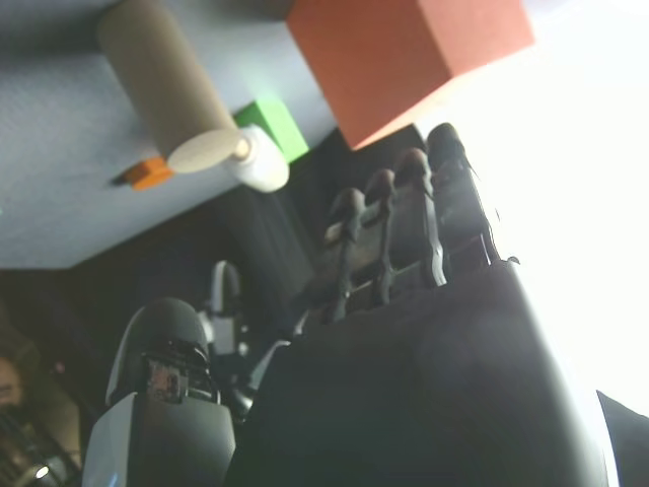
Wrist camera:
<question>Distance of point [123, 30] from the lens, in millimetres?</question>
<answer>149 mm</answer>
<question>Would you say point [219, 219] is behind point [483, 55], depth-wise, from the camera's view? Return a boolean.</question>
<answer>true</answer>
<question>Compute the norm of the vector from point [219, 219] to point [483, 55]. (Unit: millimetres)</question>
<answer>785 mm</answer>
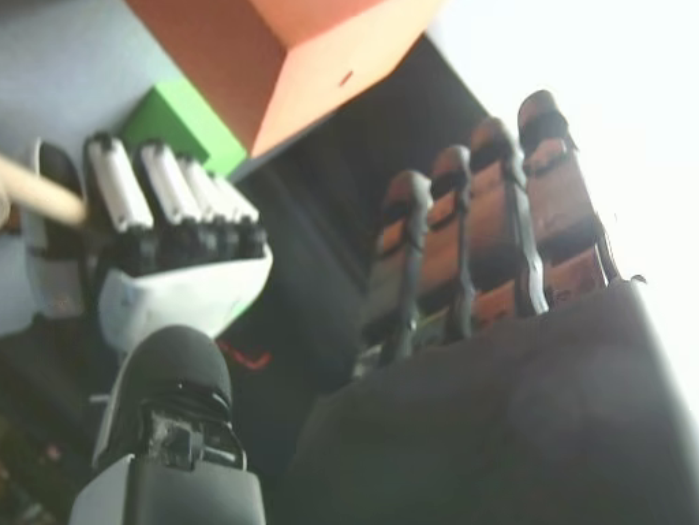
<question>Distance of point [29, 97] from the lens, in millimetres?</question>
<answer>266 mm</answer>
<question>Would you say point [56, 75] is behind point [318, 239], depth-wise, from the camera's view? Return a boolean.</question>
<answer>false</answer>
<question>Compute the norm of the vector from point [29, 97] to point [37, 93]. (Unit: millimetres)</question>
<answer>5 mm</answer>
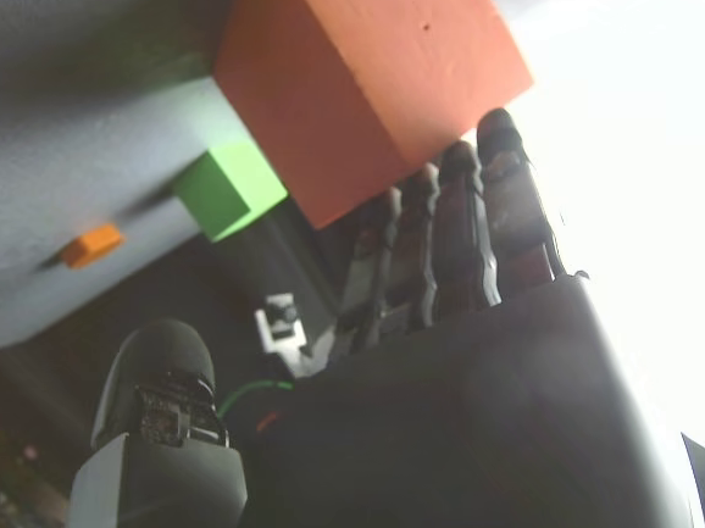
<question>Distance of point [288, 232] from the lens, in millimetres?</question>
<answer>946 mm</answer>
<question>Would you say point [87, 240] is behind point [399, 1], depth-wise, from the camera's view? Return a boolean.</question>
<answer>true</answer>
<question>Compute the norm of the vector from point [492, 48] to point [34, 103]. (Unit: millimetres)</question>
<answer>192 mm</answer>
